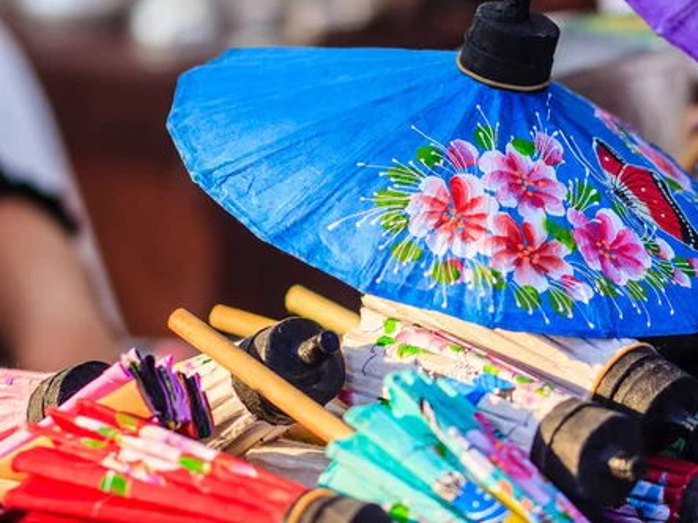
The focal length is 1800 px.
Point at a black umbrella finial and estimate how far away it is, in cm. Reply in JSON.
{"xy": [511, 43], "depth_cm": 89.9}
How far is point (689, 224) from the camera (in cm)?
94.1
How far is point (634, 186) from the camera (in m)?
0.93
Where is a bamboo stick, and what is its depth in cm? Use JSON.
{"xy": [259, 377], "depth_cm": 81.3}
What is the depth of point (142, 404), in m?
0.83
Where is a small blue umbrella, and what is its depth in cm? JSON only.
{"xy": [462, 181], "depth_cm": 86.4}
